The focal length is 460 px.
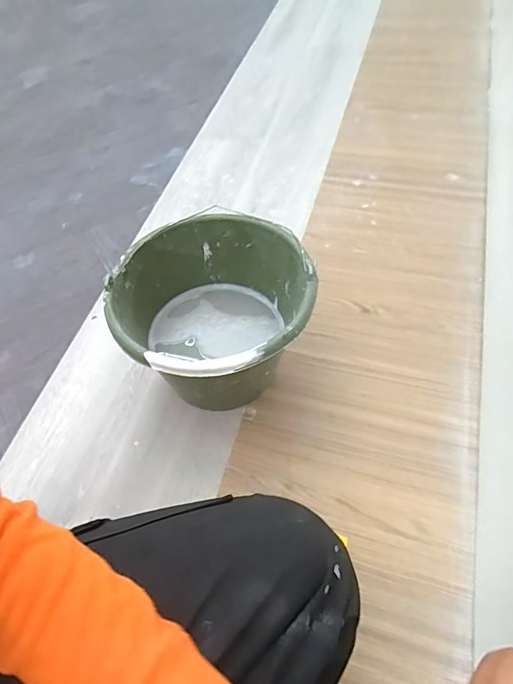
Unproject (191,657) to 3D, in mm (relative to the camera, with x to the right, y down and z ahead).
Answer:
(-37, 184, 248)

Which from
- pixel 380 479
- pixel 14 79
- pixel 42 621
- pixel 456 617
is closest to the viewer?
pixel 42 621

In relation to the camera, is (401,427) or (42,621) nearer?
(42,621)

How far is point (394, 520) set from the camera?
0.545 metres

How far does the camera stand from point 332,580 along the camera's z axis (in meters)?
0.342

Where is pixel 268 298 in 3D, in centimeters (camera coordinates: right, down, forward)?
(1.4, -5.8, 66.9)

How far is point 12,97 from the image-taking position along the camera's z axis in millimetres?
1264

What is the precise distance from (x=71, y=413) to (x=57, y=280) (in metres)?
0.298

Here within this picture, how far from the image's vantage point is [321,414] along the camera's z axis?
0.639 meters

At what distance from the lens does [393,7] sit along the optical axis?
4.803 ft

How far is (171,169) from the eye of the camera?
1019 millimetres

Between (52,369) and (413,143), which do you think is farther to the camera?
(413,143)

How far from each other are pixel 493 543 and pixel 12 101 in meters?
1.452

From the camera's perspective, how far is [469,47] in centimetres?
133.7

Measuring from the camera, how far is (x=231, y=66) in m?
1.305

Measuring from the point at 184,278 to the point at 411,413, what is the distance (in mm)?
367

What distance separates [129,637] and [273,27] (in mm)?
1628

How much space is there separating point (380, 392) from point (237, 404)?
19.9cm

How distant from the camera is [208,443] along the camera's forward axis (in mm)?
606

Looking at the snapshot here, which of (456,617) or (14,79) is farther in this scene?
(14,79)

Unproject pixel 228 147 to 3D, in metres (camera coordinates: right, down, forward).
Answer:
(-0.066, -0.417, 1.067)

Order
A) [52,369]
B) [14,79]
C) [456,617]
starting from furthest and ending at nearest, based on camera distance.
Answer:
[14,79] > [52,369] > [456,617]

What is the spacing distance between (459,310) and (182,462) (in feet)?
1.585
